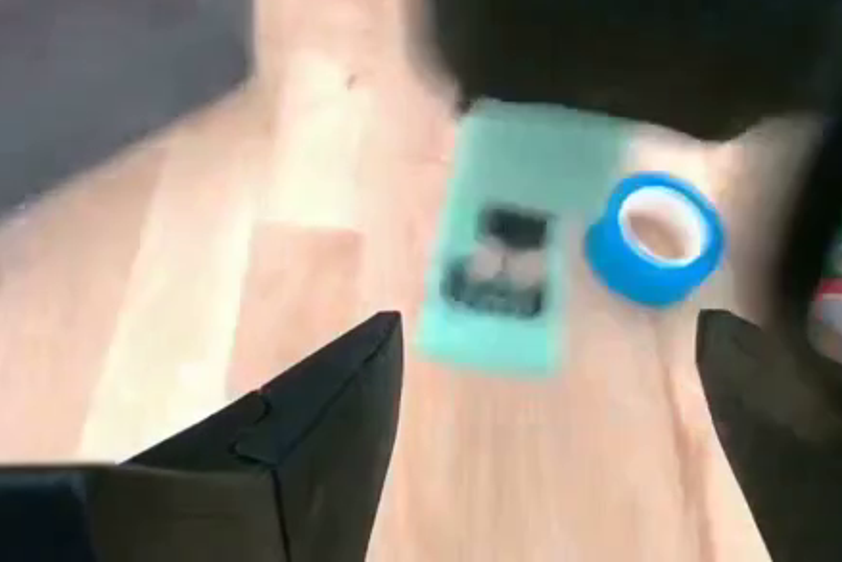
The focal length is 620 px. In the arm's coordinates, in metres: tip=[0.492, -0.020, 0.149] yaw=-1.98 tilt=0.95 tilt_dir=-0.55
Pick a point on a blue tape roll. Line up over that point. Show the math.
Blue tape roll: pixel (649, 277)
Spot straight below the gripper: (547, 331)
Error right in the picture ~ 0.088 m
Error up in the picture ~ 0.092 m
Picture right, in the arm's axes = (cos(yaw), sin(yaw)) = (cos(-1.98), sin(-1.98)) = (-0.398, -0.917)
Picture up, in the arm's axes = (-sin(yaw), cos(yaw)) = (0.917, -0.398)
Move = error right * picture right + error up * picture up = 0.088 * (-0.398, -0.917) + 0.092 * (0.917, -0.398) = (0.049, -0.117) m
New position = tip + move = (0.492, -0.020) + (0.049, -0.117) = (0.541, -0.137) m
Distance to move = sqrt(0.049**2 + (-0.117)**2) = 0.127 m
Lined up before the move (within 0.02 m)? 0.127 >= 0.02, so no
